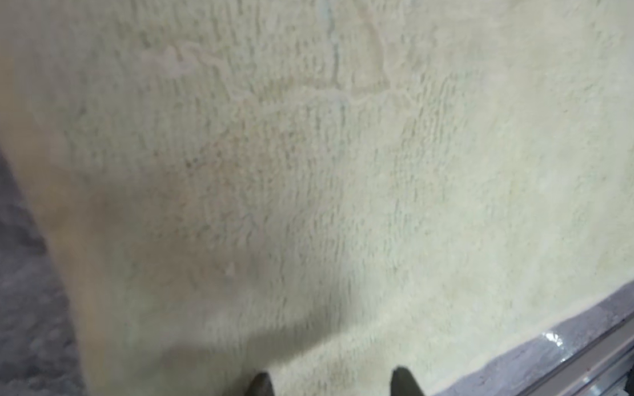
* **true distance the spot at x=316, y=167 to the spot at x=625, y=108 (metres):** 0.12
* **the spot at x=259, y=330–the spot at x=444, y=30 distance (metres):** 0.08
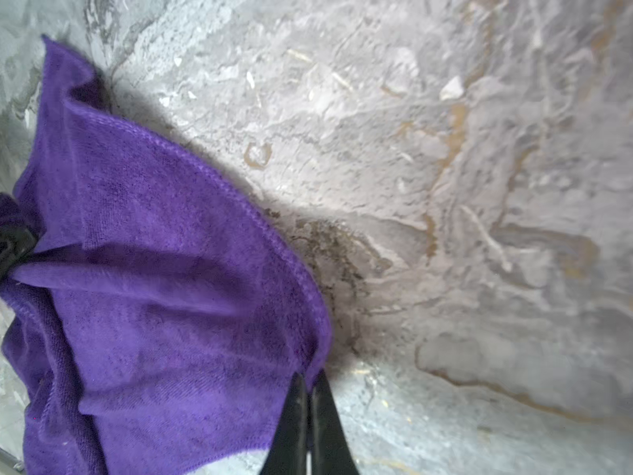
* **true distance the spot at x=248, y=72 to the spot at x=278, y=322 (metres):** 0.10
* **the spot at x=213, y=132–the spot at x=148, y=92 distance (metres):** 0.05
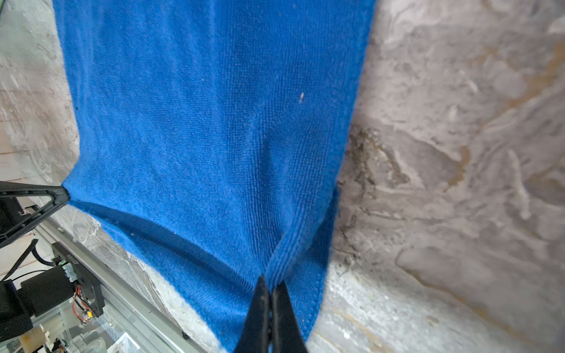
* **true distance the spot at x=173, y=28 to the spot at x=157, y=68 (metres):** 0.03
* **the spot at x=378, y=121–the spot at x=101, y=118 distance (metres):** 0.21
